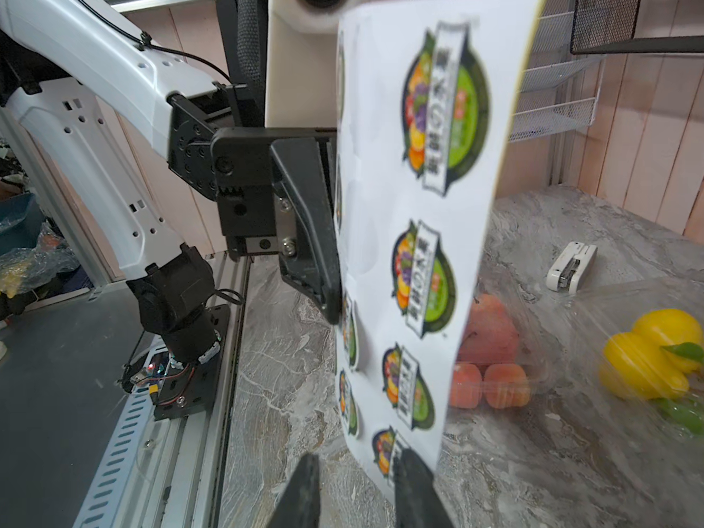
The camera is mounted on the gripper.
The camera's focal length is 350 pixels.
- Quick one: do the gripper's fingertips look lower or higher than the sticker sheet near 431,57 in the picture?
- Lower.
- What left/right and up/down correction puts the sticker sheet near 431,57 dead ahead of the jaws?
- Right 1.2 cm / up 9.1 cm.
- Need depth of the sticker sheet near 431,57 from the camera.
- 6.4 cm.
